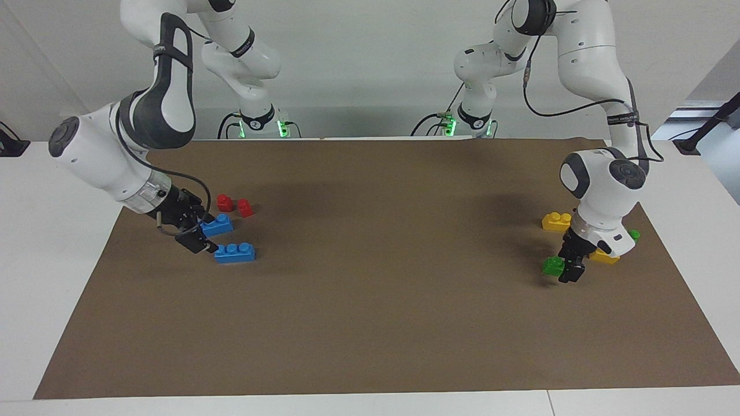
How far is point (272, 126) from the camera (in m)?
1.328
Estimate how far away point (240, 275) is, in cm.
94.0
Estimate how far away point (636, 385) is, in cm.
80.5
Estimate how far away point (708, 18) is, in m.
1.595
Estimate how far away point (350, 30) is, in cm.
156.2
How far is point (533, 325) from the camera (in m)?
0.874
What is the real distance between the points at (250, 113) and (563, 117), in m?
1.720
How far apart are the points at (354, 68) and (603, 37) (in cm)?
119.1
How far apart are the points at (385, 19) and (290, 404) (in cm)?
148.3
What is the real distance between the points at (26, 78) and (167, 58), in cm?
168.6
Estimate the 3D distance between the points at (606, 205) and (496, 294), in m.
0.341
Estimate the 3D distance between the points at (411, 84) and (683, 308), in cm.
140.2
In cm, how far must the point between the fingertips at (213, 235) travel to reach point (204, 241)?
7.3
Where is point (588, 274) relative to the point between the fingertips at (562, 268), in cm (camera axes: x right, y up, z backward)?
7.6, -1.6, -1.3
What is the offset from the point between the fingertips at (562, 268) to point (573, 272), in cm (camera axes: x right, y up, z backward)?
-3.1, 0.9, 10.2
